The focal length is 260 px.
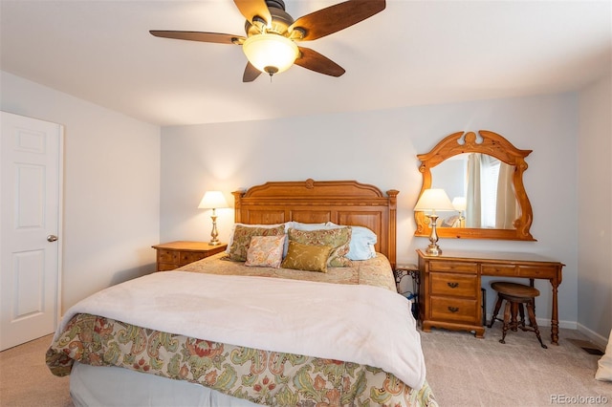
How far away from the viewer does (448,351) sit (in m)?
2.35

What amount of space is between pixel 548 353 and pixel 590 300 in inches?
33.2

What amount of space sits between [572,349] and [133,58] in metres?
4.55

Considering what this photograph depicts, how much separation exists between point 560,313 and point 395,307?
262 centimetres

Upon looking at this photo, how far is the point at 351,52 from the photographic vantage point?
6.78 feet

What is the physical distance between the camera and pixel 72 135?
2.96 meters

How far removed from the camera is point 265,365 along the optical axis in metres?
1.24

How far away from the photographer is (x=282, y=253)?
270 centimetres

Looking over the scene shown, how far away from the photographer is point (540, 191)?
114 inches

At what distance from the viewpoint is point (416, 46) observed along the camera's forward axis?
6.50ft

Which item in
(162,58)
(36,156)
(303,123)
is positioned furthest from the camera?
(303,123)

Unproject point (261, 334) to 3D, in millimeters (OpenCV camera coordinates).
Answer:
(-211, 623, 1255)

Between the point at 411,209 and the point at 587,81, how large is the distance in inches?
79.5

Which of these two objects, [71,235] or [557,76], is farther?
[71,235]

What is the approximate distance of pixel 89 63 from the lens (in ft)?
7.40

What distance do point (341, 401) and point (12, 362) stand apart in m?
2.76

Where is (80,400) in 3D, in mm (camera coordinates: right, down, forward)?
(-1344, 1178, 1581)

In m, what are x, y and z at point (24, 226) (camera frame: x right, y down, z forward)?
(-2.64, 0.22, 2.48)

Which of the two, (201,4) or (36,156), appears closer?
(201,4)

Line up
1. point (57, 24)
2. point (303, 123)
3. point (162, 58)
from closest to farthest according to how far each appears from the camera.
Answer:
point (57, 24) < point (162, 58) < point (303, 123)

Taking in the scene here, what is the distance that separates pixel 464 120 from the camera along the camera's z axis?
307cm

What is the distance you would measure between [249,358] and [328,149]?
2704 mm

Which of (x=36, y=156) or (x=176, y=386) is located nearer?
(x=176, y=386)
